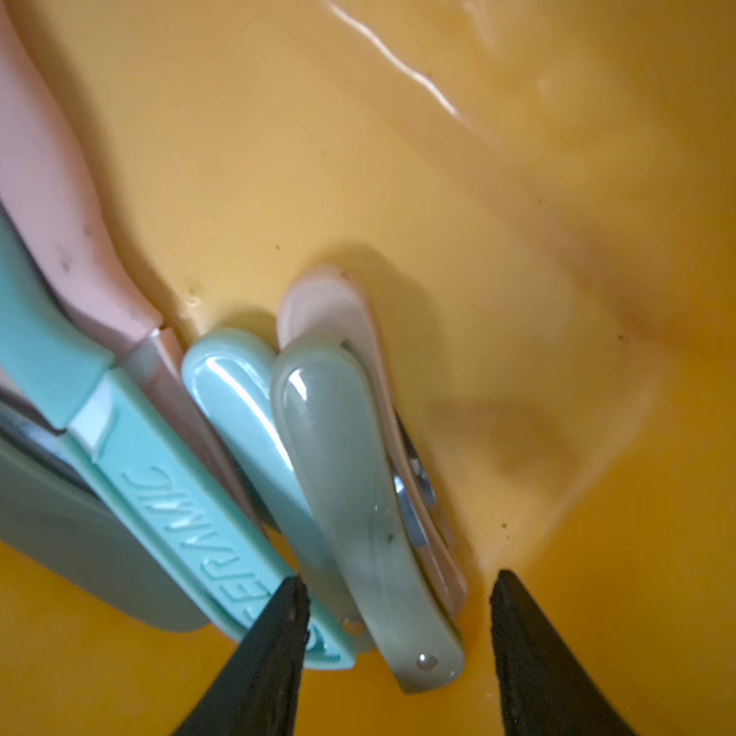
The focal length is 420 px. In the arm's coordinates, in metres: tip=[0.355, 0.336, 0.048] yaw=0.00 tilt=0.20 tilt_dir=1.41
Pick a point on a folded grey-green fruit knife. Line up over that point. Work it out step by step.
Folded grey-green fruit knife: pixel (356, 490)
Going straight down, the gripper lands at: (394, 581)
Error right in the picture ≈ -0.009 m
Error up in the picture ≈ 0.024 m
Picture right, in the arm's axes = (cos(yaw), sin(yaw)) = (cos(0.00), sin(0.00)) = (1.000, 0.000)
Picture up, in the arm's axes = (-sin(yaw), cos(yaw)) = (0.000, 1.000)
Move = error right × picture right + error up × picture up = -0.009 × (1.000, 0.000) + 0.024 × (0.000, 1.000) = (-0.009, 0.024) m
Target = tip + move = (0.355, 0.336) + (-0.009, 0.024) = (0.346, 0.360) m
Distance to move = √((-0.009)² + 0.024²) = 0.026 m
Lined up already (within 0.02 m)? 0.026 ≥ 0.02, so no
